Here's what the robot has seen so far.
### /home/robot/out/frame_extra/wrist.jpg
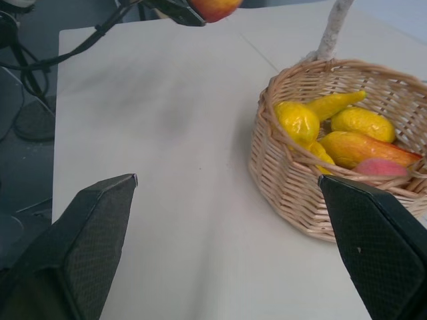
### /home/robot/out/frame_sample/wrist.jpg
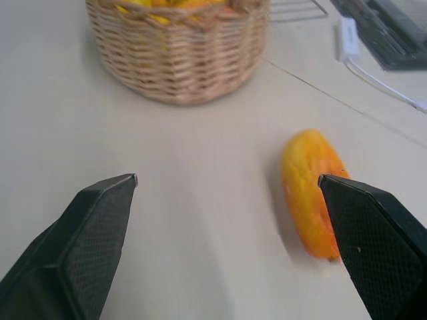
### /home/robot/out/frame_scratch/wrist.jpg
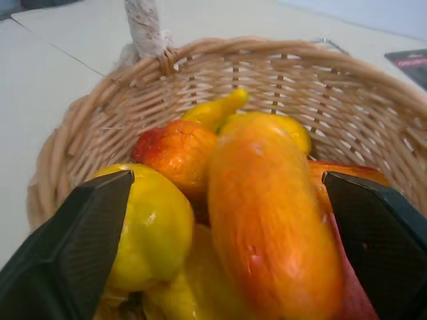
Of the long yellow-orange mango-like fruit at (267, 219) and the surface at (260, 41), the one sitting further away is the surface at (260, 41).
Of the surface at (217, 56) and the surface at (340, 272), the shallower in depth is the surface at (340, 272).
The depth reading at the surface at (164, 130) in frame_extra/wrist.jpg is 37.2 centimeters.
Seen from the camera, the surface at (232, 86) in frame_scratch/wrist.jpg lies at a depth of 20.2 centimeters.
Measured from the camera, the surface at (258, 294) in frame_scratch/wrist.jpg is 7.9 centimeters away.
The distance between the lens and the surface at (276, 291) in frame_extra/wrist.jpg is 23.5 centimeters.
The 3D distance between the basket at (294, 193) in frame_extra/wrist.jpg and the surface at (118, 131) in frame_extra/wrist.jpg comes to 25.2 centimeters.
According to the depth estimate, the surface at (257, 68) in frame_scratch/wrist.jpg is 19.1 centimeters from the camera.
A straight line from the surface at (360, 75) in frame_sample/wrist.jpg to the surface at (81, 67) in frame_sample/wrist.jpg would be 36.7 centimeters long.
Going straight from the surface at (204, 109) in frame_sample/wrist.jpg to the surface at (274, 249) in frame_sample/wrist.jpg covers 16.5 centimeters.
